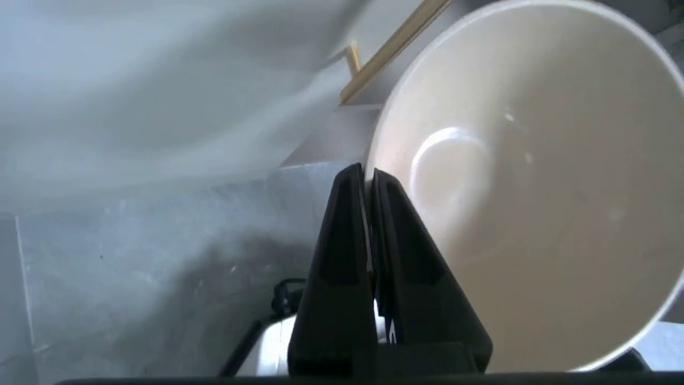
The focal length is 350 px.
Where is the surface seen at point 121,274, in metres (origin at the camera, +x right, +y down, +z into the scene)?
(-0.428, 0.152, 0.669)

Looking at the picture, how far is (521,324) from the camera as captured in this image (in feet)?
0.570

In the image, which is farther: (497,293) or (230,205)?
(230,205)

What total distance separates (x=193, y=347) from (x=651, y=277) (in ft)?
2.482

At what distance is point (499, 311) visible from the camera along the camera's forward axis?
0.589 feet

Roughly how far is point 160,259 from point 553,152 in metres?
0.722

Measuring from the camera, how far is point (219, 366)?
720 millimetres

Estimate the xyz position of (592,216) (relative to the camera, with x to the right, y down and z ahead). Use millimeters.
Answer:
(132, 11, 183)

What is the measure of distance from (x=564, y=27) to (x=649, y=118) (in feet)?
0.194

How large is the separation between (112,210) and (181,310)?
0.241 meters

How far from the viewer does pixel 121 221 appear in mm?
680

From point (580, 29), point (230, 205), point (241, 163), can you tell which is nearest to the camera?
point (580, 29)

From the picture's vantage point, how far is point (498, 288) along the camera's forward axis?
18.8 cm

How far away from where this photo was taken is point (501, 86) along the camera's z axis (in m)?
0.176

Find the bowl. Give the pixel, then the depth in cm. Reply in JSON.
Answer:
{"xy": [524, 182], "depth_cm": 19.7}

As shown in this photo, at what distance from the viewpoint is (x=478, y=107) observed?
0.185 metres

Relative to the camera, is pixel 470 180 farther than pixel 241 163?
No

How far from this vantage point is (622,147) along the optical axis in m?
0.171
